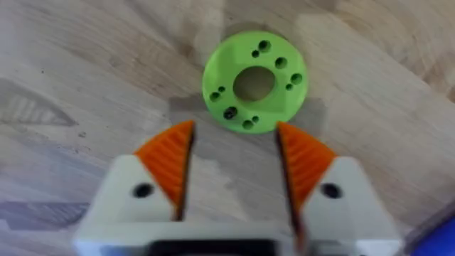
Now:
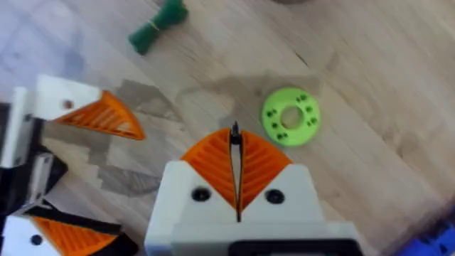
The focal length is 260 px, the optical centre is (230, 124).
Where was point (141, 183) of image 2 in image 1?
[61, 214]
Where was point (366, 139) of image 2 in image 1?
[395, 88]
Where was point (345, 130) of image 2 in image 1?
[357, 80]
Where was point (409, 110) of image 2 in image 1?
out of view
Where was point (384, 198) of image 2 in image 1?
[427, 168]
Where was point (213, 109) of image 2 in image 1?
[118, 93]
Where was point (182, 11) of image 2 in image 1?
out of view
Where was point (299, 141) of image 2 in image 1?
[275, 119]
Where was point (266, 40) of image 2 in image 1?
out of view
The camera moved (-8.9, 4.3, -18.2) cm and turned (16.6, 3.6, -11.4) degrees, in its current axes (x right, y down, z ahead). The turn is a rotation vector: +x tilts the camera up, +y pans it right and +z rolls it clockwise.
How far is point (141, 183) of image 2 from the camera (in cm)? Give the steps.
Match in image 1: (61, 214)
Lens distortion: small
Without the rotation = (61, 214) rotated by (-16.6, -3.6, 11.4) degrees = (-16, 270)
Disparity in x = -16 - 141 = -157 px
Pixels from centre = -16 - 230 = -246 px
Depth = (focal length * move right - pixels from centre * move ahead) / disparity = (260 * (-8.9) - (-246) * (-18.2)) / (-157) = (-2314 - 4477.2) / (-157) = -6791.2 / (-157) = 43.3 cm
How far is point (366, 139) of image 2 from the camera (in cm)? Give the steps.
Match in image 1: (395, 88)
Lens distortion: small
Without the rotation = (395, 88) rotated by (-16.6, -3.6, 11.4) degrees = (372, 195)
Disparity in y = 195 - 139 = 56 px
Pixels from centre = 195 - 124 = 71 px
Depth = (focal length * move down - pixels from centre * move ahead) / disparity = (260 * 4.3 - 71 * (-18.2)) / 56 = (1118 - (-1292.2)) / 56 = 2410.2 / 56 = 43.0 cm
